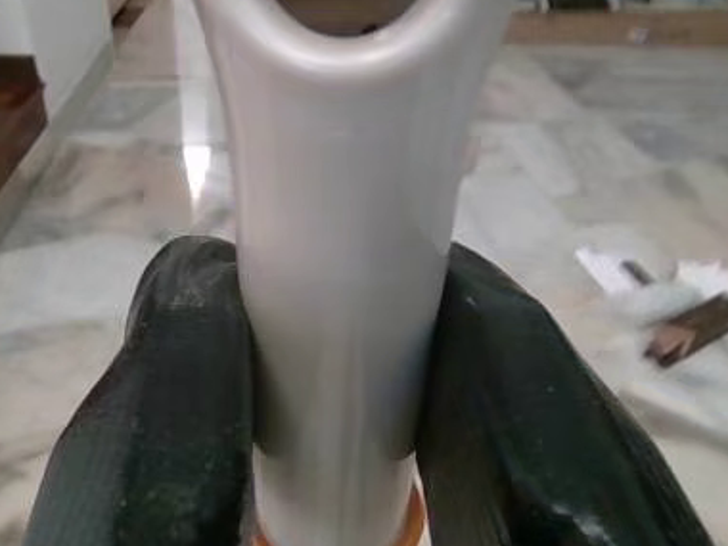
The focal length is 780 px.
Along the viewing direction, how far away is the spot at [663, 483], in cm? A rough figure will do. 7 centimetres.
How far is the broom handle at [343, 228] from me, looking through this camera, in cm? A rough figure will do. 7 centimetres.
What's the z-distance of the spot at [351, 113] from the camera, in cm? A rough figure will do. 6 centimetres.
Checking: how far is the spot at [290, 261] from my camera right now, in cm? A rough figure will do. 7 centimetres.
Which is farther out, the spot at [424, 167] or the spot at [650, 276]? The spot at [650, 276].
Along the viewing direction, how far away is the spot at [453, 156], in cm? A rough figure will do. 7 centimetres.
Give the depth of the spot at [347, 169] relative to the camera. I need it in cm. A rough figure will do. 6 centimetres.
